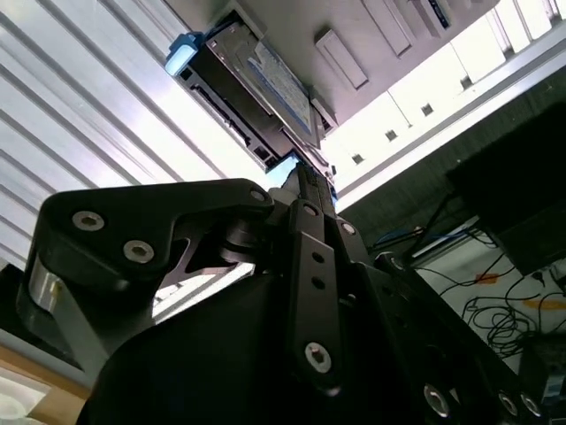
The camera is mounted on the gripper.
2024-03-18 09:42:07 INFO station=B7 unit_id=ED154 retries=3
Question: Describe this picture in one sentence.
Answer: A black robot gripper with metal bolts reaches toward a drive in a tray with light blue parts, next to a grey panel and a ridged pale surface, with tangled cables off to one side.

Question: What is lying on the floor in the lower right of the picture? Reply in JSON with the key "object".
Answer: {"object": "tangled cables"}

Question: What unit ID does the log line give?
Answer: ED154

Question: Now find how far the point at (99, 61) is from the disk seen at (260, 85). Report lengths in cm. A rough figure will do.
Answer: 21 cm

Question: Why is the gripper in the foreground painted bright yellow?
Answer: It isn't yellow; it's black.

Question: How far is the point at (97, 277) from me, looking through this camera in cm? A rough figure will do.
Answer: 7 cm

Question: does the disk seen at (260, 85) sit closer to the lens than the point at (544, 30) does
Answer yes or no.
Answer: yes

